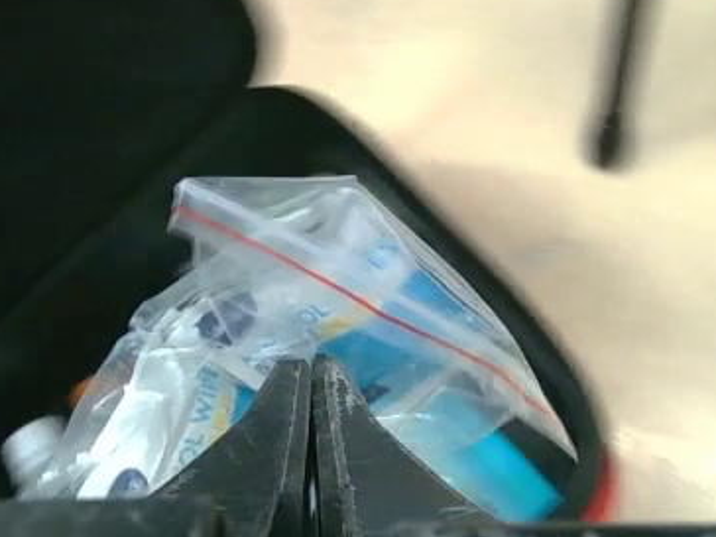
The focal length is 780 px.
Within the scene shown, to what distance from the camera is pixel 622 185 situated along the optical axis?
35.5 centimetres

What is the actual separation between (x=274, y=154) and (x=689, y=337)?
0.631ft

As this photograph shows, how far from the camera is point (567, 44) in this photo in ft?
1.275

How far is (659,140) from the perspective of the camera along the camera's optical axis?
0.355m

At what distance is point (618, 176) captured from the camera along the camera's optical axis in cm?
35.7

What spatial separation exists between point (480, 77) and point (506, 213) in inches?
3.06

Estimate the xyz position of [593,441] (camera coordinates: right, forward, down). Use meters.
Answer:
(0.072, 0.241, 0.054)

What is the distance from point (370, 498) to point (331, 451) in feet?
0.054

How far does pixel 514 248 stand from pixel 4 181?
220mm

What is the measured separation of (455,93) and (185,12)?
0.581ft

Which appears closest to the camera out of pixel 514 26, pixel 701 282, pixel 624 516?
pixel 624 516

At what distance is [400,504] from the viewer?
7.9 centimetres

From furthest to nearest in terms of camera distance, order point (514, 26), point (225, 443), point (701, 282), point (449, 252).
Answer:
point (514, 26) → point (701, 282) → point (449, 252) → point (225, 443)

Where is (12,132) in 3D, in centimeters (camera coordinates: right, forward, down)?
(-11.1, 24.3, -4.4)

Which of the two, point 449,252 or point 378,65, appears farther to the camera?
point 378,65

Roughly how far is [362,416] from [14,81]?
0.178 m

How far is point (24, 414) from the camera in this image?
1.260 feet

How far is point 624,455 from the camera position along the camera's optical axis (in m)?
0.317

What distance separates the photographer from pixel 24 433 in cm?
37.7

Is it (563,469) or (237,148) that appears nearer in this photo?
(563,469)

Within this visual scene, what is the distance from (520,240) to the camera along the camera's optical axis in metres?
0.363

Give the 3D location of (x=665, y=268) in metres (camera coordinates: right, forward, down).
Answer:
(0.131, 0.336, 0.000)

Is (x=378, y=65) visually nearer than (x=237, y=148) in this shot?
No
